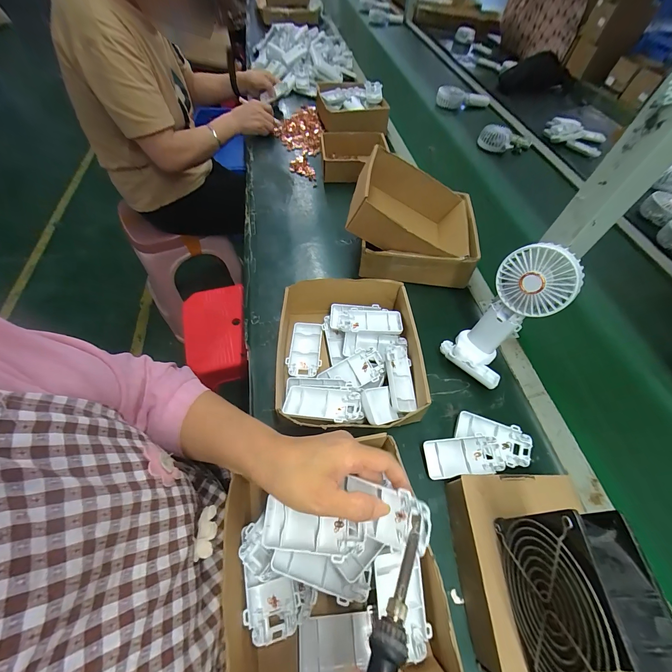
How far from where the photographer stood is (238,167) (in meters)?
1.258

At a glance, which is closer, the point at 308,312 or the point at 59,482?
the point at 59,482

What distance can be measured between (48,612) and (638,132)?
549 millimetres

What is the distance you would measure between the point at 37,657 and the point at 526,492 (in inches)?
15.58

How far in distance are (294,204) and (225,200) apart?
75.3cm

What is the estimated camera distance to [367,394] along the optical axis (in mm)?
370

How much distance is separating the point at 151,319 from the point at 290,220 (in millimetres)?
1125

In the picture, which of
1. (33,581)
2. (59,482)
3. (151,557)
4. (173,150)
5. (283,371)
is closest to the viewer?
(33,581)

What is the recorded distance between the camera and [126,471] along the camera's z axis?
22.2 centimetres

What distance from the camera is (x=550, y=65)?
1.067m

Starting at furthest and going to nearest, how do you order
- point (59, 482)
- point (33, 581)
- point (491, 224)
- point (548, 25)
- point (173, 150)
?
point (548, 25) > point (491, 224) > point (173, 150) > point (59, 482) > point (33, 581)

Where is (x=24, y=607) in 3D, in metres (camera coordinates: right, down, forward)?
(-0.152, 0.133, 0.146)

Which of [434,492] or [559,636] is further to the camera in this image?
[434,492]

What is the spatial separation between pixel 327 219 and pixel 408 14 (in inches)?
54.93

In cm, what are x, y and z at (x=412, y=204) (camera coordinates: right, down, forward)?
(16.4, -28.1, 63.7)

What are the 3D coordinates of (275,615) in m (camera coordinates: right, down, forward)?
(-0.060, 0.273, 0.290)

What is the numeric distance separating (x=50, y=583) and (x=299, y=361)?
1.061 ft

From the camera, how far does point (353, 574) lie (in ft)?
0.881

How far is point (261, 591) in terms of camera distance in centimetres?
29.4

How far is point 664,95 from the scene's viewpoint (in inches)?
9.83

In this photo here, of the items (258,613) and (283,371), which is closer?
(258,613)

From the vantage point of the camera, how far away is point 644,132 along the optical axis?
10.57 inches

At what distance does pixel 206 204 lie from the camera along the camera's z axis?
1293 millimetres
